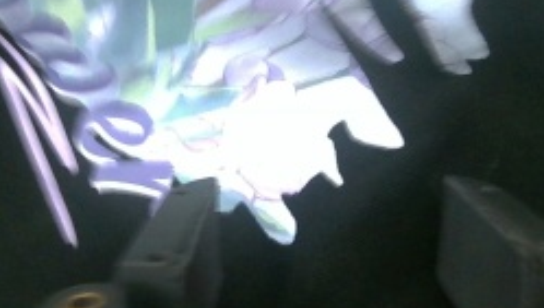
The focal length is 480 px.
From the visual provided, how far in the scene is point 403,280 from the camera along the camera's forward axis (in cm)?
10.6

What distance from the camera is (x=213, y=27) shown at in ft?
0.398

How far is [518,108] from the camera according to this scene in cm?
10.8

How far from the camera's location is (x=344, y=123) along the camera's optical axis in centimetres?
11.6

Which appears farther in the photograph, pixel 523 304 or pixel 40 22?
pixel 40 22

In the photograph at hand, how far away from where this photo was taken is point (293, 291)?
0.363 feet

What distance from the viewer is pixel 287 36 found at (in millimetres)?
120

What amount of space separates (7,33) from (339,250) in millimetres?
105

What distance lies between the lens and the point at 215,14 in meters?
0.121

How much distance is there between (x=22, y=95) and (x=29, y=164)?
1.9cm

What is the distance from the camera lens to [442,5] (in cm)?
11.2

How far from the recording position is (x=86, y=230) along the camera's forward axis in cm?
12.5

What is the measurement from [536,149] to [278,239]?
0.062 m

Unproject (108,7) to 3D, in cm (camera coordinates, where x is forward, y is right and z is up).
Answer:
(12.4, -4.2, 3.7)

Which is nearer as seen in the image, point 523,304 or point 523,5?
point 523,304

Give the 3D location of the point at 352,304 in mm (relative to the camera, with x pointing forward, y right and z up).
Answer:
(107, 19, -35)

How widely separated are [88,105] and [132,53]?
1.8 centimetres

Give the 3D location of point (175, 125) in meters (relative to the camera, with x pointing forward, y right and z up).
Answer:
(0.122, -0.024, 0.007)
